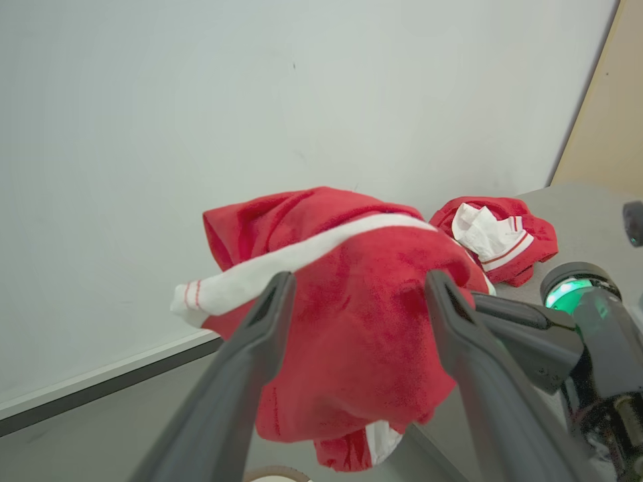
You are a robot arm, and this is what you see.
Operator: the depth at the spot at [452, 183], in inches?
Robot: 41.7
Operator: Please estimate how far the spot at [452, 183] lies from the spot at [458, 454]. Use inches.
Robot: 32.6
Operator: how far away is the spot at [413, 296] from the camera in this shot
Use inches.
Robot: 4.6
Operator: Would you say the spot at [416, 175] sits under 48 inches away from the camera?
Robot: Yes.
Operator: Depth reading at the spot at [471, 359], in inches?
Robot: 2.8
Operator: Estimate the distance that separates the spot at [471, 359] and the spot at [416, 175]. Use inches.
Robot: 36.6
Operator: Find the depth of the spot at [635, 436]. Use inches.
Robot: 4.1
Operator: Which is nearer in depth, the spot at [332, 241] or the spot at [458, 454]?
Robot: spot at [332, 241]
